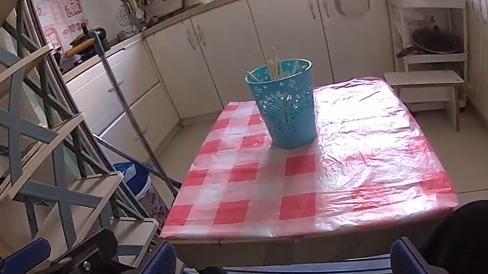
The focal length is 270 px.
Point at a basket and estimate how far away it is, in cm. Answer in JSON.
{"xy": [285, 101], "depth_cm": 48.5}
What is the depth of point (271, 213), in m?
0.422
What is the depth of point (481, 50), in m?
0.875
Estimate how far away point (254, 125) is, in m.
0.676
